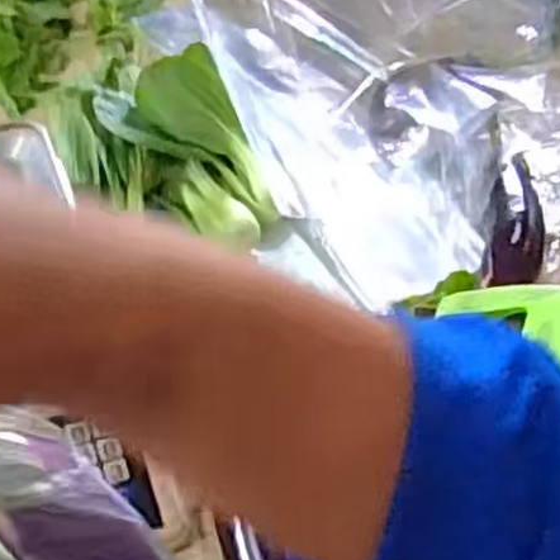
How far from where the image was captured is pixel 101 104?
77.7 cm

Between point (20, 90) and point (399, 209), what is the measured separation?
0.391 m

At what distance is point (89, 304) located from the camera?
6.11 inches

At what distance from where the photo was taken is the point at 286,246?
2.545 ft

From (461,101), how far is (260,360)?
663mm

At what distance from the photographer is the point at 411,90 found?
83.4cm

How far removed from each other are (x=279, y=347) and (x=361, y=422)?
0.080 ft

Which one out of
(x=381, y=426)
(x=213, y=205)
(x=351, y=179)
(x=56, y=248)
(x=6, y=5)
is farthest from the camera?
(x=6, y=5)

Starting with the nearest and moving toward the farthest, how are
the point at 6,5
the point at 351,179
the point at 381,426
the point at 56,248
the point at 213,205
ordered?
the point at 56,248 < the point at 381,426 < the point at 213,205 < the point at 351,179 < the point at 6,5

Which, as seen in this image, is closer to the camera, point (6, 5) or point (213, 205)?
point (213, 205)

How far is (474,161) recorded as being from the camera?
0.775m

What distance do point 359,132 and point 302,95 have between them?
7.5 cm

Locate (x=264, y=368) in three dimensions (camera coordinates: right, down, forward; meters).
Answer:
(-0.003, 0.016, 0.176)

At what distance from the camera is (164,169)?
2.569 feet

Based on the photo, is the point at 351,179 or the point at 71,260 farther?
the point at 351,179

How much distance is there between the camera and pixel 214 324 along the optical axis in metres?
0.168

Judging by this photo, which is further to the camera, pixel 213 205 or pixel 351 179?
pixel 351 179

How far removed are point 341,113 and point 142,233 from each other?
0.703 m

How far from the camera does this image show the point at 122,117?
777 millimetres

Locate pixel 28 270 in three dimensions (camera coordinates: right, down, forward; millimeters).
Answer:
(-39, -2, 148)

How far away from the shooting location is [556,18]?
3.084 feet

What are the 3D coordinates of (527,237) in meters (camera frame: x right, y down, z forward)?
(0.196, -0.033, 0.726)

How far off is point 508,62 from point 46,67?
46.4 cm
